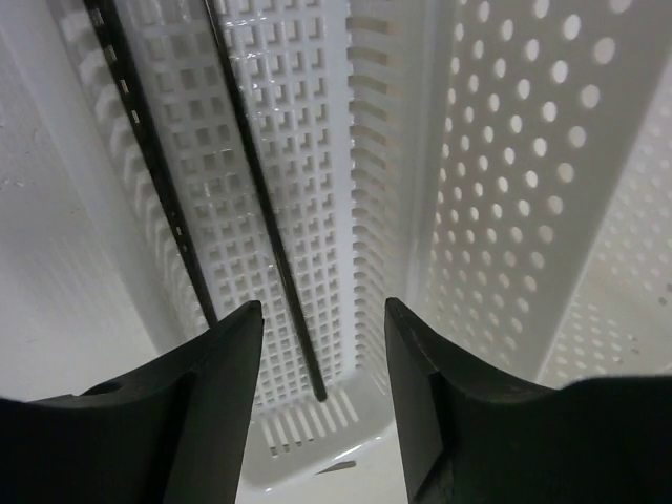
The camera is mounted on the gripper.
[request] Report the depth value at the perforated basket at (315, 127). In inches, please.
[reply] 6.2 inches.
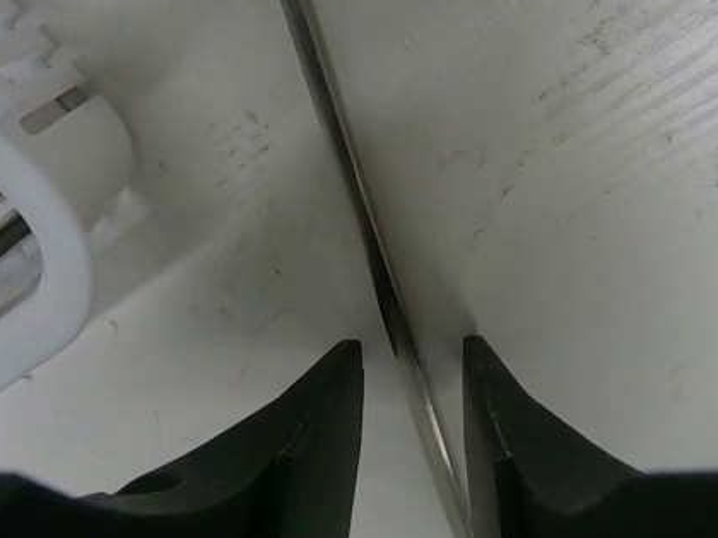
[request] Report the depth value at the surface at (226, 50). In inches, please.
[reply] 4.7 inches.
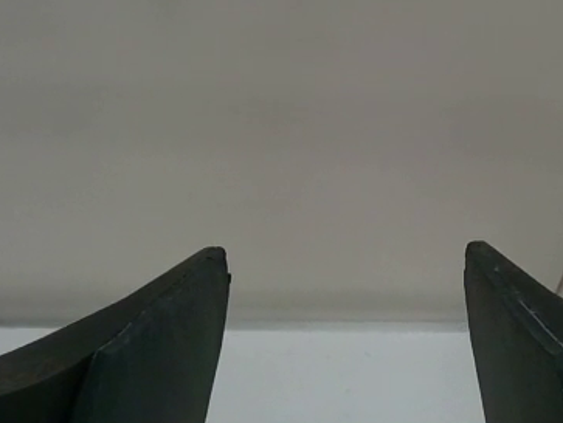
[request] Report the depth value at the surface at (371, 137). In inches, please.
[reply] 24.3 inches.
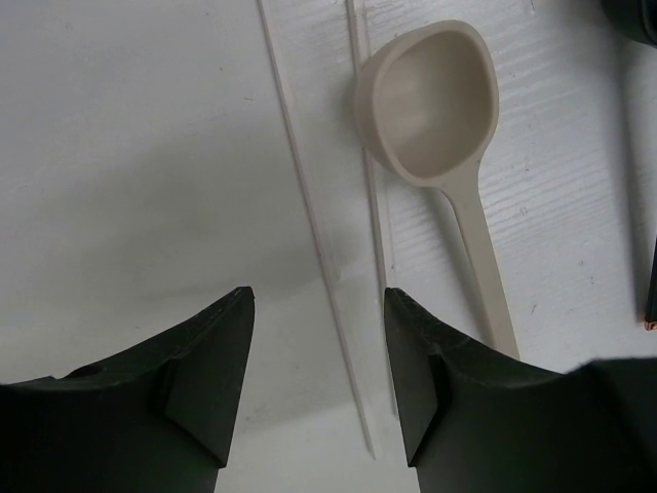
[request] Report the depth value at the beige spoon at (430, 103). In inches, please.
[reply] 5.7 inches.
